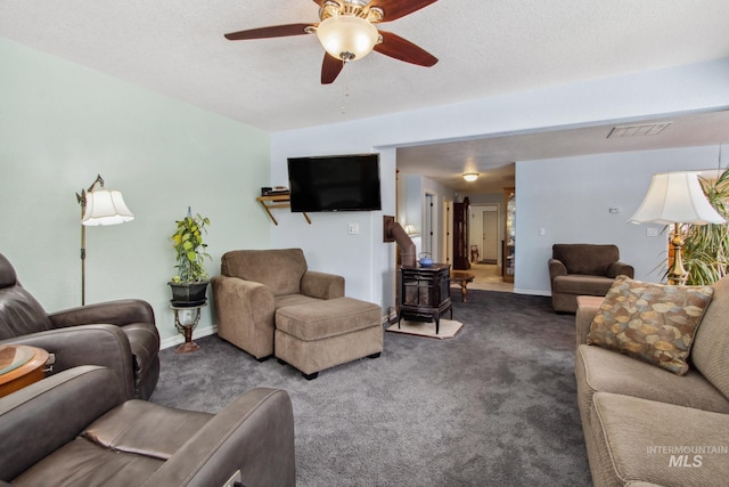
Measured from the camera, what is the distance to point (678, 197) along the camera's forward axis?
1.98m

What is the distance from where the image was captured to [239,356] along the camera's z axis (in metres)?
2.91

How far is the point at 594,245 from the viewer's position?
15.9 ft

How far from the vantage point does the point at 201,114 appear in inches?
132

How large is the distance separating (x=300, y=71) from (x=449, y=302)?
273 cm

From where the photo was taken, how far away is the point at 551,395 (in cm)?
223

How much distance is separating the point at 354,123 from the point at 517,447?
3154 mm

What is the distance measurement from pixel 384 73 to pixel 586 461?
2.61 metres

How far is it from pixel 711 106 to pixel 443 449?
293 centimetres

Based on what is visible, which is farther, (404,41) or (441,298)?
(441,298)

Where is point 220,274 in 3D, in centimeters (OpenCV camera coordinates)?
(-150, 32, 356)

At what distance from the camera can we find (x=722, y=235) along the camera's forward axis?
2.18 m

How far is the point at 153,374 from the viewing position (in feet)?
6.92

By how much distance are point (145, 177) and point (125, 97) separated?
0.63 meters

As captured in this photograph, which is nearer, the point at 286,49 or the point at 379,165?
the point at 286,49

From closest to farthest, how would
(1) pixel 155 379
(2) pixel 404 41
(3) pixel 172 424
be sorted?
(3) pixel 172 424 < (2) pixel 404 41 < (1) pixel 155 379

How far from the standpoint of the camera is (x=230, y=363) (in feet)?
9.05

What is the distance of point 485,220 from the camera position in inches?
437

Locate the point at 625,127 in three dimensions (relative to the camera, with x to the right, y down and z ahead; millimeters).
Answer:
(2803, -1246, 3682)

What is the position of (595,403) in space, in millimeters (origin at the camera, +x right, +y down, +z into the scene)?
(869, 601, 1294)

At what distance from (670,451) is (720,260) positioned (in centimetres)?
191

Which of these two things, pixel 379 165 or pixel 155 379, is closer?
pixel 155 379

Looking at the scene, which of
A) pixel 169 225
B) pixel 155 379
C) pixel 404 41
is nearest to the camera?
pixel 404 41
